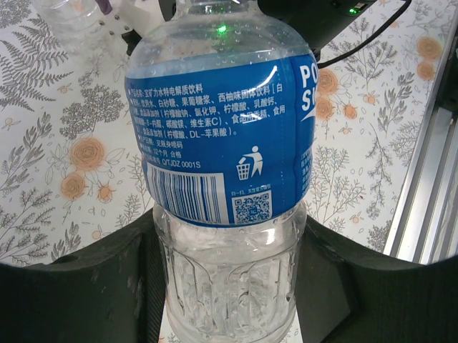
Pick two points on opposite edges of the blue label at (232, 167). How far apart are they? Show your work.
Actual span ≈ 5.1 cm
Endpoints: (220, 69), (240, 224)
Span in the image = √((240 − 220)² + (224 − 69)²) = 156 px
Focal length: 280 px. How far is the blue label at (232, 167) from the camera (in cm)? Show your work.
Depth = focal length × actual span / span in the image = 280 × 5.1 / 156 = 9.2 cm
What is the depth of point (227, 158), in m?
0.088
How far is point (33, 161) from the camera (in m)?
0.330
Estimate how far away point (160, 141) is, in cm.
9.2
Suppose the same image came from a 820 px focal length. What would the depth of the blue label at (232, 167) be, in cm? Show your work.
Depth = focal length × actual span / span in the image = 820 × 5.1 / 156 = 26.8 cm
